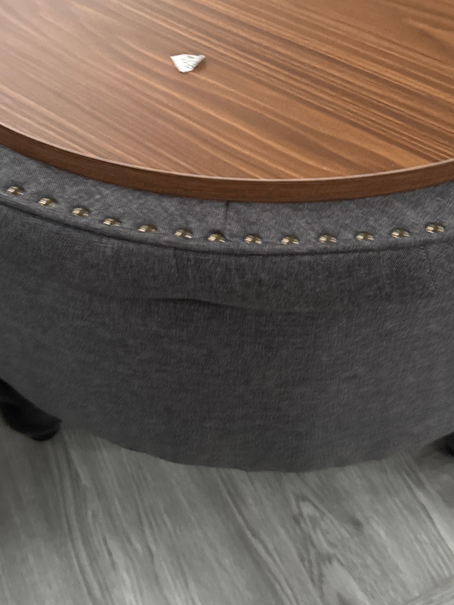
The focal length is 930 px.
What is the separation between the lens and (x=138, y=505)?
1.06 m

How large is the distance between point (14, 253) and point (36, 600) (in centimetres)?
43

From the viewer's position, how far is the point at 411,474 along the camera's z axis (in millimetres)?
1079

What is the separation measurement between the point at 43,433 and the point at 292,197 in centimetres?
53

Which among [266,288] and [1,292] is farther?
[1,292]

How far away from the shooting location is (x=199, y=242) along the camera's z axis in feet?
2.16

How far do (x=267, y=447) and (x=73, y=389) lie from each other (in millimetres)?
184

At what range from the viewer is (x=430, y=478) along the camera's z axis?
1.07 m

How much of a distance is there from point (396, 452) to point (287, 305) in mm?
310

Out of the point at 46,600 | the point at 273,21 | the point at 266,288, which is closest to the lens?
the point at 266,288

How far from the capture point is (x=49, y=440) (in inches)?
43.8

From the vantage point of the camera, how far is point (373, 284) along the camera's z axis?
673 mm

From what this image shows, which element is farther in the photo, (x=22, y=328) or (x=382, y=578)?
(x=382, y=578)

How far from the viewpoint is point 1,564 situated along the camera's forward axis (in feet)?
3.33

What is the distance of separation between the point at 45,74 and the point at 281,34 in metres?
0.20

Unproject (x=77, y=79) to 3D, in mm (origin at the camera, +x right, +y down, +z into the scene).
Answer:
(-121, -181, 741)

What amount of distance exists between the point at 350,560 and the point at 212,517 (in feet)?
0.50

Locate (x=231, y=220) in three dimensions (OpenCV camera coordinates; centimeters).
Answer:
(0, -6, 67)

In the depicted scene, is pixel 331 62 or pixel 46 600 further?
pixel 46 600

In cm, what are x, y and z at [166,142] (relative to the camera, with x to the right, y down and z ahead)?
(-5, -12, 69)

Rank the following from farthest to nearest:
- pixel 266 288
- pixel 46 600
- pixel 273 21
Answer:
pixel 46 600 > pixel 273 21 > pixel 266 288

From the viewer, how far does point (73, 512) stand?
3.45 feet

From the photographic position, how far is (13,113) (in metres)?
0.72
